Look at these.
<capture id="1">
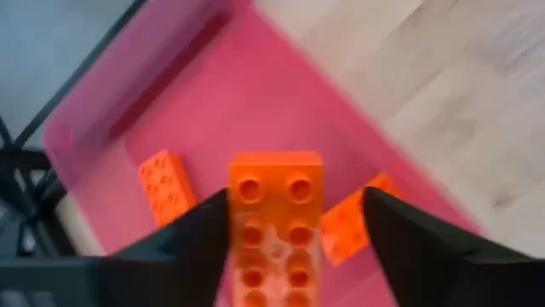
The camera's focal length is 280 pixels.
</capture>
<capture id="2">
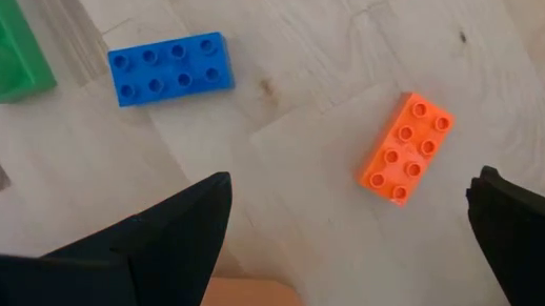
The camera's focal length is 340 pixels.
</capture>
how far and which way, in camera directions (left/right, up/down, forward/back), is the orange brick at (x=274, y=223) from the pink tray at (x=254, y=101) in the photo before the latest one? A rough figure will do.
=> Right by 17mm, down by 70mm, back by 143mm
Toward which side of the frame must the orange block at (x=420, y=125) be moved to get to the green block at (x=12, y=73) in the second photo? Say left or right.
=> Left
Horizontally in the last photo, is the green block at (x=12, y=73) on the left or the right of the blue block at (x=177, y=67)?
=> Left
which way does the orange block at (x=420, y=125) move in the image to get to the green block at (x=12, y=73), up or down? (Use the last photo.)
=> Up
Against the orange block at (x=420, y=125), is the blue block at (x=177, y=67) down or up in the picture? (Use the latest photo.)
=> Up
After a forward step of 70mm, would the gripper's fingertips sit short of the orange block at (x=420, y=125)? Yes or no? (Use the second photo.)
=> Yes
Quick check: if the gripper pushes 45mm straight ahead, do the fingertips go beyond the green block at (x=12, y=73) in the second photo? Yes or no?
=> No
